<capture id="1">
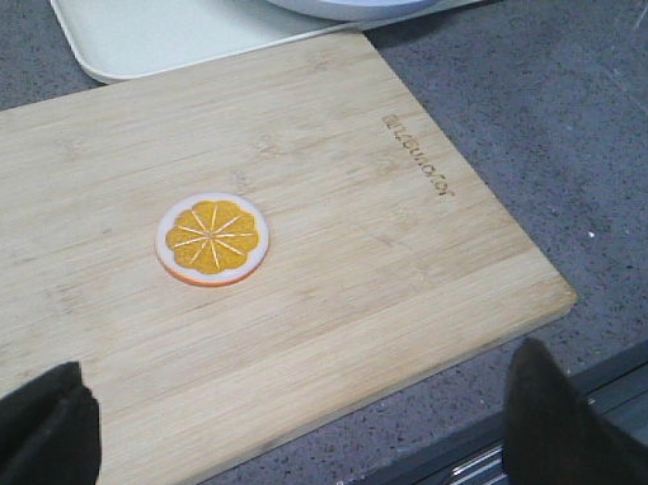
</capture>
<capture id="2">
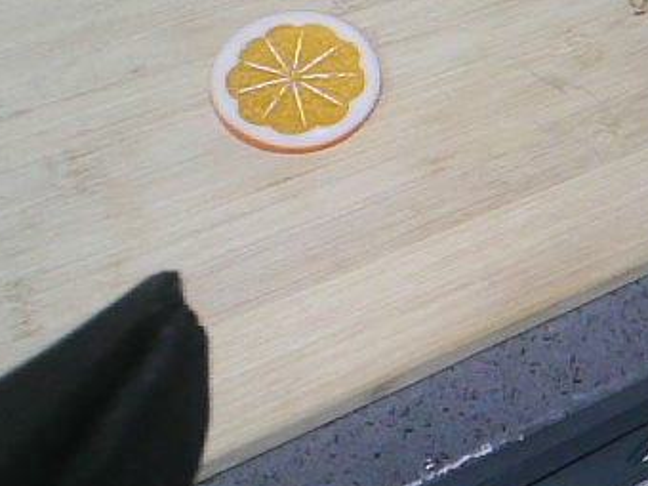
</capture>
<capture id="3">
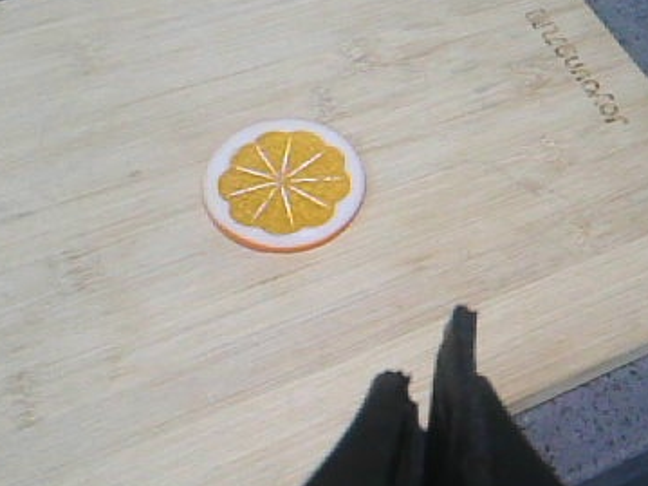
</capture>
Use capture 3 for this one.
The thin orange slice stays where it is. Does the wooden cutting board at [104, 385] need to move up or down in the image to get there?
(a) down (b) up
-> (b) up
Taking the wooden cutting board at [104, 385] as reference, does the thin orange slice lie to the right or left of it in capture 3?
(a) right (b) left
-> (a) right
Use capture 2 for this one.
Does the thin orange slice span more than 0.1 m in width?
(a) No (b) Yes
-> (a) No
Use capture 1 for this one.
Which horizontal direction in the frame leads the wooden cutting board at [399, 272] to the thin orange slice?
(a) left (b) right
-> (a) left
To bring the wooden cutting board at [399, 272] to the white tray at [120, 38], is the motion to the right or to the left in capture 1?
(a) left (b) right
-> (a) left
